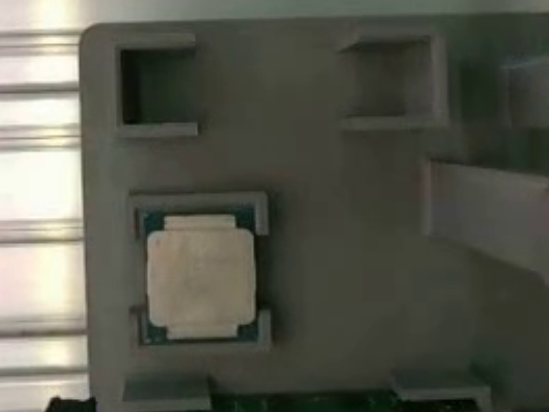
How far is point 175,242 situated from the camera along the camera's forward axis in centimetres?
32.8

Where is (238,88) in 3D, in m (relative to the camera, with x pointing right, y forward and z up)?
(-0.015, 0.339, 0.049)

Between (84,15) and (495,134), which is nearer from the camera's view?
(84,15)

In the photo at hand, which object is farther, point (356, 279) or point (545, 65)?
point (356, 279)

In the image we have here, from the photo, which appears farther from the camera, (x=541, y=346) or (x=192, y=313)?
(x=541, y=346)

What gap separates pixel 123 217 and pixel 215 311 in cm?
5.3

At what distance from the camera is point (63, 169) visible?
33.9 cm

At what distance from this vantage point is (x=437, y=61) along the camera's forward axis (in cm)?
31.0

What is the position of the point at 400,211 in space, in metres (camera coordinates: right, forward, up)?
(0.052, 0.353, -0.001)

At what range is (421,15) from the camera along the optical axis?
34.7 centimetres

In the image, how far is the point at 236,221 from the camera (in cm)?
33.2

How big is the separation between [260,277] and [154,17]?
11.7 cm

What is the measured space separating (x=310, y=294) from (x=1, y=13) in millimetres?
175

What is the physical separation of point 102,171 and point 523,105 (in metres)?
0.173

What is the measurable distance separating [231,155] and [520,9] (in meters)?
0.139

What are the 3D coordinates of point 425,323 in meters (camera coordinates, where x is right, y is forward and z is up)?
(0.062, 0.360, -0.048)

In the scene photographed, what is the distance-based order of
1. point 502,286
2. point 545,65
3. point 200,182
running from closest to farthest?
point 545,65
point 200,182
point 502,286

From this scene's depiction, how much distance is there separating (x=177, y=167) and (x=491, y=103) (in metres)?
0.135

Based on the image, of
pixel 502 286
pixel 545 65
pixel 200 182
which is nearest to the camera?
pixel 545 65

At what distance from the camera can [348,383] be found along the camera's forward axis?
0.359 metres

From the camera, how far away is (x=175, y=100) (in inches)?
13.23

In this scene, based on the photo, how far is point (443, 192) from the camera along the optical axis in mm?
332

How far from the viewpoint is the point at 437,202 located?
34.3 centimetres
